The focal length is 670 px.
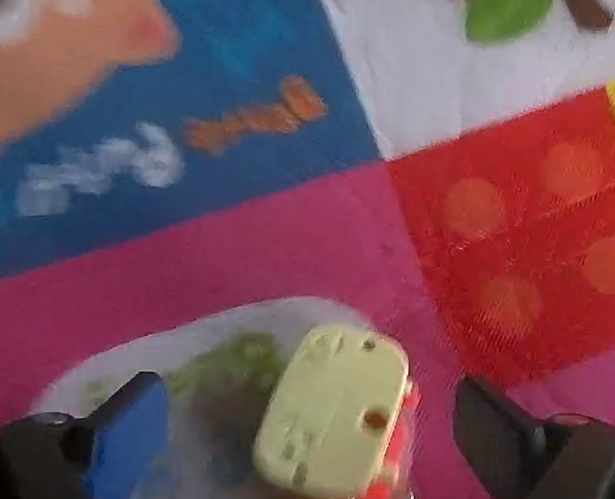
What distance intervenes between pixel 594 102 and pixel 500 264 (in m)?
0.08

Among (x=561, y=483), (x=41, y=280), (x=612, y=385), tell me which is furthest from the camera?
(x=41, y=280)

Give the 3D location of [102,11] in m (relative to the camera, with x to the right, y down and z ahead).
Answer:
(-0.089, -0.103, 0.274)

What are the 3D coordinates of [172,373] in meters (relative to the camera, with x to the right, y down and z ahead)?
(-0.049, 0.045, 0.241)

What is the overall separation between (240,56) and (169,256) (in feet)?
0.28

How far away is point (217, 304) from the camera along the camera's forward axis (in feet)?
0.82

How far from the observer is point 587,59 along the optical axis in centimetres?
25.1

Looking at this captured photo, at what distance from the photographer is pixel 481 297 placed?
0.24m

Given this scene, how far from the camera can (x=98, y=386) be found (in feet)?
0.79

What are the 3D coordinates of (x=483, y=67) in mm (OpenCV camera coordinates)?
(70, -72, 258)

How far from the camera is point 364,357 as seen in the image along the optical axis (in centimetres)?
21.2

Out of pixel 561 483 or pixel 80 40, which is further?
pixel 80 40

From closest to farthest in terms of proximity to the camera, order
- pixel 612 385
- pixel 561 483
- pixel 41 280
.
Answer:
pixel 561 483
pixel 612 385
pixel 41 280

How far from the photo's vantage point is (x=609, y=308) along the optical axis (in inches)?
9.31

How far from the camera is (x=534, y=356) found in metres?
0.23

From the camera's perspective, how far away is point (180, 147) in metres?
0.26

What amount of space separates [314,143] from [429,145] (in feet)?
0.14

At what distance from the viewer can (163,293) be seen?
250 millimetres

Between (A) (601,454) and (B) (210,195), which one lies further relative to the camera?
(B) (210,195)

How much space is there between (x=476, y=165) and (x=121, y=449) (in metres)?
0.18

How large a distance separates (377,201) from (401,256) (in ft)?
0.07

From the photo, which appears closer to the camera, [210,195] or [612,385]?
[612,385]

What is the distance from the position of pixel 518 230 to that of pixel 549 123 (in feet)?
0.15
